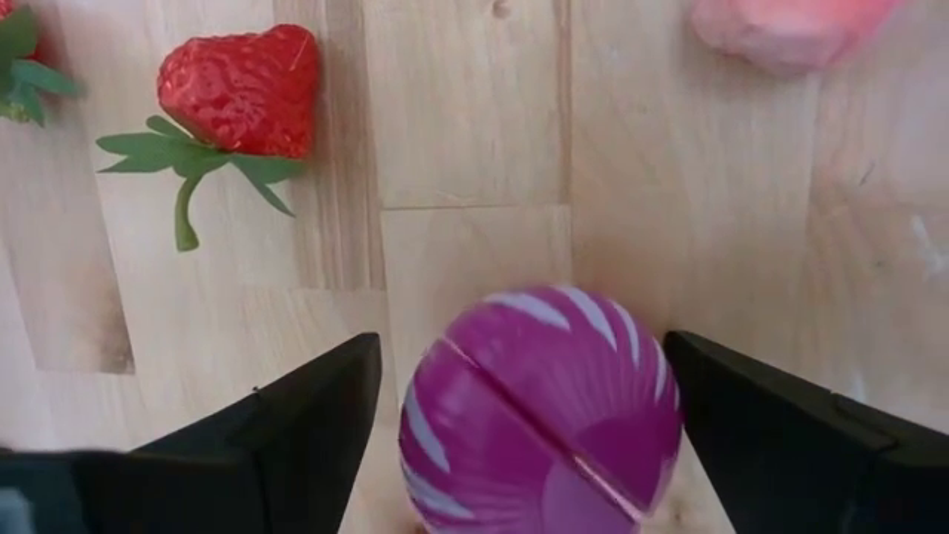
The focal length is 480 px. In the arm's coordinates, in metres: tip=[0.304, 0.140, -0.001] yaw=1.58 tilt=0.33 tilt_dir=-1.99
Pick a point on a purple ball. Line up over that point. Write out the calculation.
Purple ball: pixel (543, 404)
Where the gripper would land: (522, 351)
Gap right in the image: about 0.010 m
Gap up in the image: about 0.004 m
Image right, in the arm's axes = (cos(yaw), sin(yaw)) = (cos(1.58), sin(1.58)) = (-0.009, 1.000)
Image up, in the arm's axes = (-sin(yaw), cos(yaw)) = (-1.000, -0.009)
Move = gap right * image right + gap up * image up = 0.010 * (-0.009, 1.000) + 0.004 * (-1.000, -0.009) = (-0.004, 0.010) m
Target = tip + move = (0.304, 0.140) + (-0.004, 0.010) = (0.300, 0.150) m
Distance to move = sqrt((-0.004)^2 + 0.010^2) = 0.011 m
Lined up already (within 0.02 m)? 0.011 < 0.02, so yes
